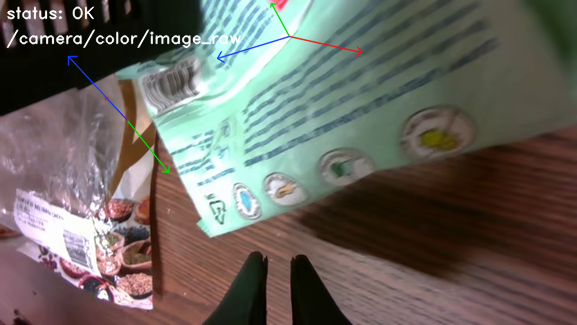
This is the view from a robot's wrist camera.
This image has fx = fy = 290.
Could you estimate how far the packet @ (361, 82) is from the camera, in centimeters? 6.3 cm
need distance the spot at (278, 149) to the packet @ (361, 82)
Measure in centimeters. 2.7 cm
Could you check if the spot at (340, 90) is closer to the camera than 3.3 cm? Nope
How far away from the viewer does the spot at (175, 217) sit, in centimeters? 14.7 cm
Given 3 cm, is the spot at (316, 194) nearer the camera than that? Nope
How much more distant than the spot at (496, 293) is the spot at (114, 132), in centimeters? 4.3 cm
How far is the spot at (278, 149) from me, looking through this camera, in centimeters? 7.8 cm
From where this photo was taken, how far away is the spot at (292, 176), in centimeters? 7.8 cm
